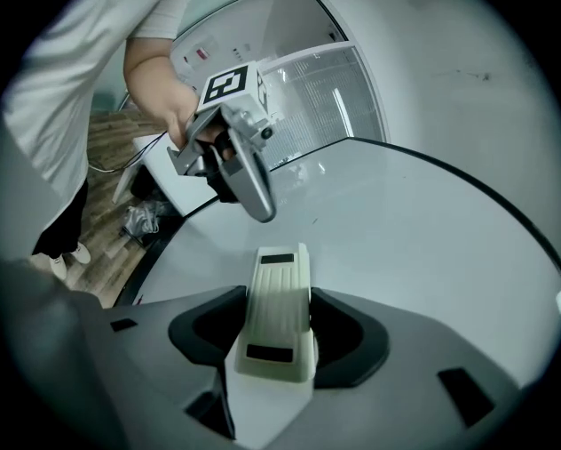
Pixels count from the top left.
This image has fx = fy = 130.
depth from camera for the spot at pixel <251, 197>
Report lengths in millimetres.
That's 138 mm.

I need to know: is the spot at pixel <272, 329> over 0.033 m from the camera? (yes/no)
Yes

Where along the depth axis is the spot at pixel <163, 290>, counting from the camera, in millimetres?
I'd say 245 mm.

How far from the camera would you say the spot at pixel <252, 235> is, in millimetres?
Maybe 244 mm.

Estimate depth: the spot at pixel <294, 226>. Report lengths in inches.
It's 8.3 in away.

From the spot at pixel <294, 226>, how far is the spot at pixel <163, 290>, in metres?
0.342 m

